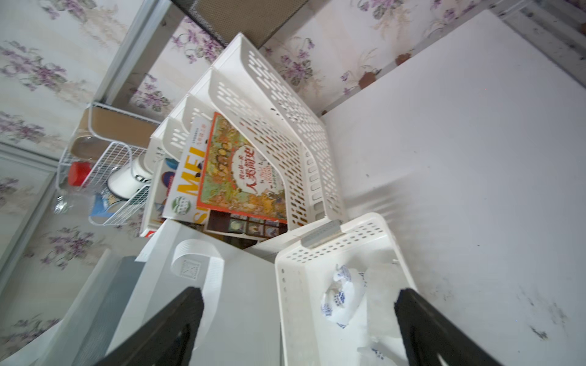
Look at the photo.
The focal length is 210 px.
Is distance camera to the white perforated basket at pixel <287, 285> smaller than 200 mm? Answer yes or no.
=> no
Is distance camera to the surface at <403, 48> smaller than 900 mm? Answer yes or no.
=> yes
Is distance camera to the surface at <140, 212> smaller than 2000 mm? Answer yes or no.
=> yes
Is distance camera to the surface at <87, 230> smaller than 1000 mm? Answer yes or no.
=> yes
